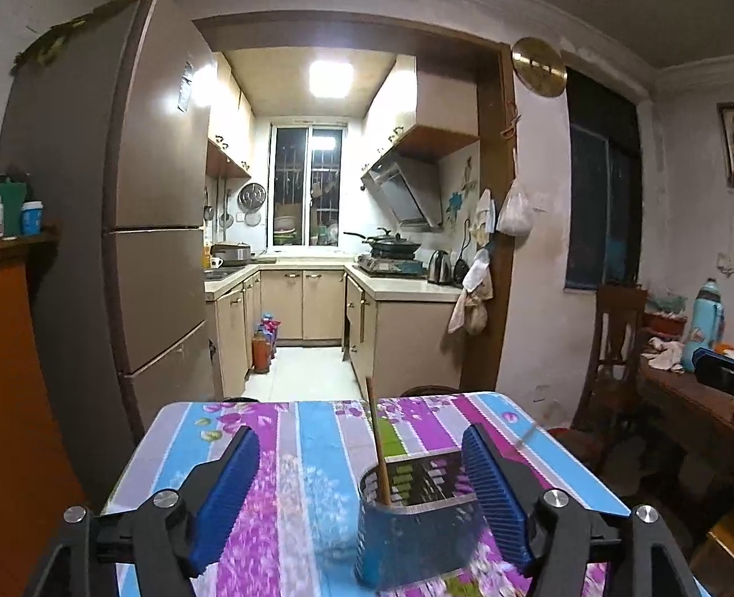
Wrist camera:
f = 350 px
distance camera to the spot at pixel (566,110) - 1409 mm
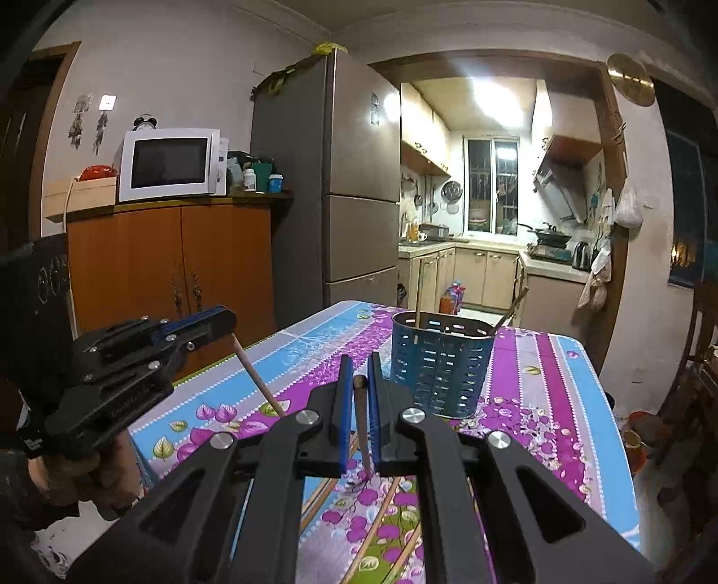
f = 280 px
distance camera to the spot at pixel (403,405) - 86 mm
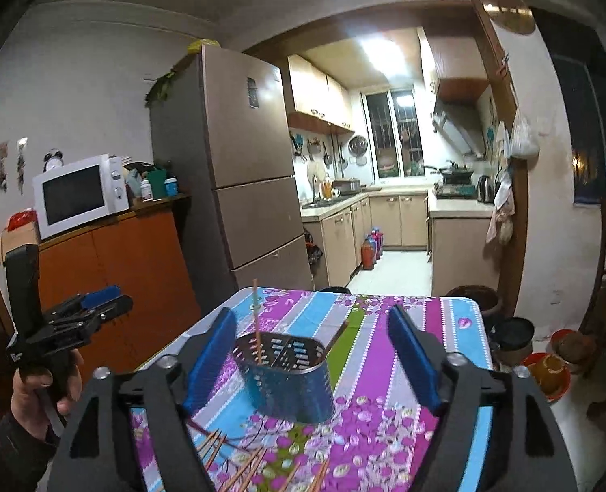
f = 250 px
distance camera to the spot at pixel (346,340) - 526 mm
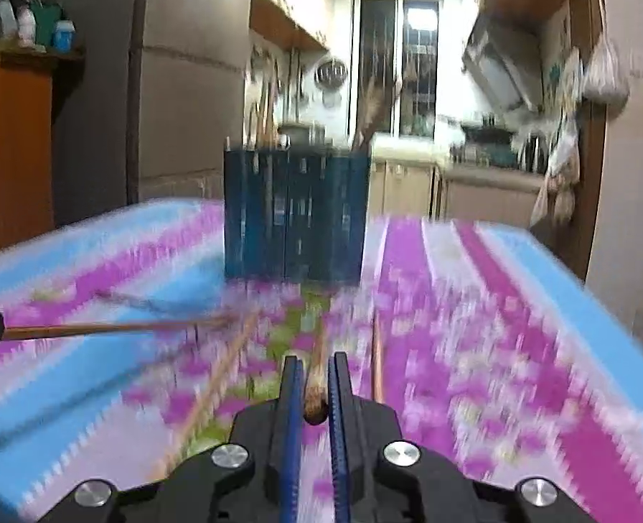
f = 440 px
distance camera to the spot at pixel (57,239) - 580 mm
